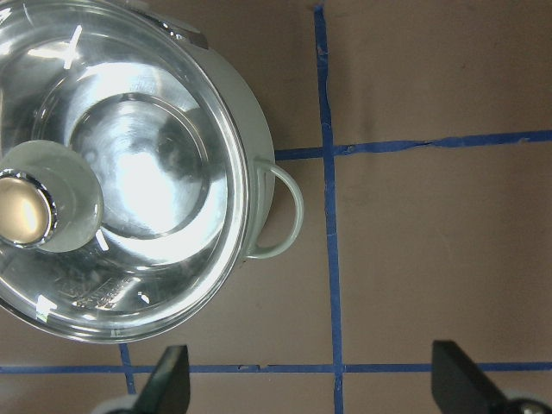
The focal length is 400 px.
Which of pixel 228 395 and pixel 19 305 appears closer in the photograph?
pixel 19 305

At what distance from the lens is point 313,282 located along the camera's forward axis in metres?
0.413

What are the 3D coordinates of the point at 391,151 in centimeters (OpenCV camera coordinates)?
(10.3, -5.0, 37.3)

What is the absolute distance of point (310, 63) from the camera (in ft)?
1.190

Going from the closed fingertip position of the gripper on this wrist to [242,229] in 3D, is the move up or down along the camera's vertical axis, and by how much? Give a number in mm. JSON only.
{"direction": "up", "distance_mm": 43}

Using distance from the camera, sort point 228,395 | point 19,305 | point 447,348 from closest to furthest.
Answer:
point 447,348 < point 19,305 < point 228,395

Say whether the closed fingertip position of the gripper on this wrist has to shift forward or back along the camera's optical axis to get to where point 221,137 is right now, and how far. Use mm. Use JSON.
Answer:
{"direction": "forward", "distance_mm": 101}

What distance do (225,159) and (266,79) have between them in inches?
5.39

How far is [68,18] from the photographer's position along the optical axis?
0.845 ft

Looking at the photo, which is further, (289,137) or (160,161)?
(289,137)

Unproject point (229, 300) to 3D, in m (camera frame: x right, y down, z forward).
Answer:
(-0.055, 0.103, 0.428)

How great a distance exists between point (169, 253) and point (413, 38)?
11.26 inches

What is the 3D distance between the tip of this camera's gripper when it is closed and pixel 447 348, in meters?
0.053

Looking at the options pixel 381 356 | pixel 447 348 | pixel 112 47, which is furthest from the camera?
pixel 381 356

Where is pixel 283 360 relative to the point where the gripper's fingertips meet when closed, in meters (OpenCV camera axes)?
(-0.009, 0.113, 0.279)

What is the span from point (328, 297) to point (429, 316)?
104mm

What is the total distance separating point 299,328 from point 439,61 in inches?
11.61

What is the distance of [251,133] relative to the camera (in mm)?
282

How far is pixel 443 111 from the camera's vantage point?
1.180 feet

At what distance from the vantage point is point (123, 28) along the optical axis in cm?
25.5

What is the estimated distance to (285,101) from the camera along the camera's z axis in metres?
0.373

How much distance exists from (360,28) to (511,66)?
0.135 m

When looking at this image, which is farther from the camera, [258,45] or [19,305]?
[258,45]

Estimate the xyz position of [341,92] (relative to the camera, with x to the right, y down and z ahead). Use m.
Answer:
(0.056, -0.102, 0.366)

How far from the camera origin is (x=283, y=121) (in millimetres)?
378

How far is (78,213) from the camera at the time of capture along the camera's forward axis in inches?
9.09

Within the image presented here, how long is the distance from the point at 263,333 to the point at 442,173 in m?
0.247
